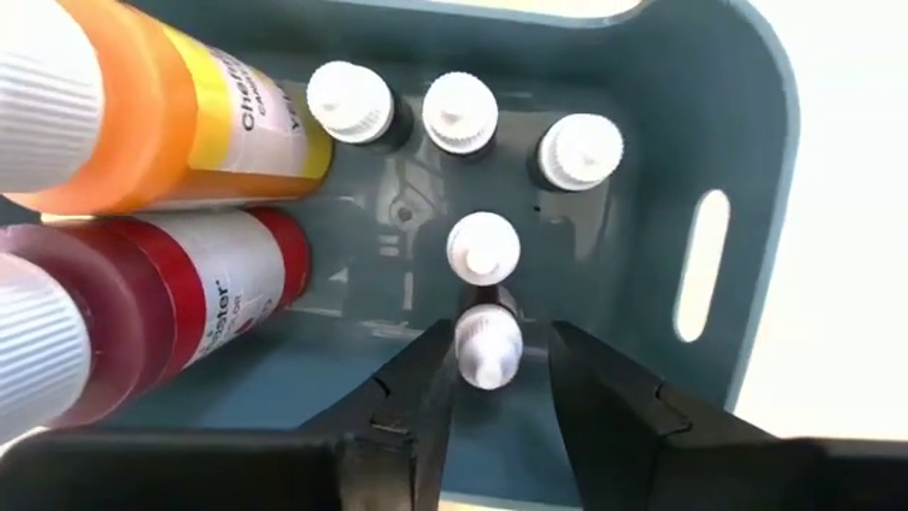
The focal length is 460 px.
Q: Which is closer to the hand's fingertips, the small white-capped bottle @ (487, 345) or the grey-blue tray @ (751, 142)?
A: small white-capped bottle
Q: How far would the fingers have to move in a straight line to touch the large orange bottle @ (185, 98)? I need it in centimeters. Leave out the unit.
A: 7.9
